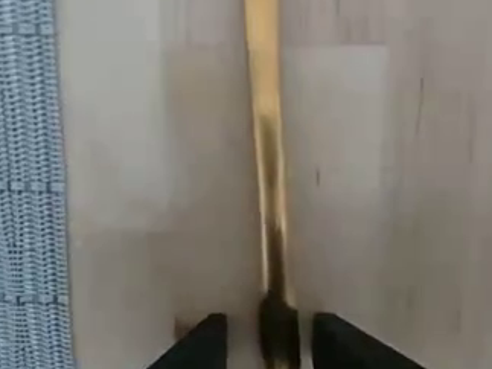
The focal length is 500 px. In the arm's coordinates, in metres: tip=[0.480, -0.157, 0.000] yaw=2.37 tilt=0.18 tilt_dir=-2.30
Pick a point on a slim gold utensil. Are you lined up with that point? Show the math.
Slim gold utensil: at (265, 197)
Spot straight below the gripper: (267, 329)
Offset right in the picture ≈ -0.002 m
Offset up in the picture ≈ 0.029 m
Picture right, in the arm's axes = (cos(yaw), sin(yaw)) = (cos(2.37), sin(2.37)) = (-0.717, 0.697)
Picture up, in the arm's axes = (-sin(yaw), cos(yaw)) = (-0.697, -0.717)
Move = offset right × picture right + offset up × picture up = -0.002 × (-0.717, 0.697) + 0.029 × (-0.697, -0.717) = (-0.019, -0.022) m
Target = tip + move = (0.480, -0.157) + (-0.019, -0.022) = (0.461, -0.179) m
Distance to move = √((-0.019)² + (-0.022)²) = 0.029 m
Lined up (within 0.02 m)? 0.029 ≥ 0.02, so no
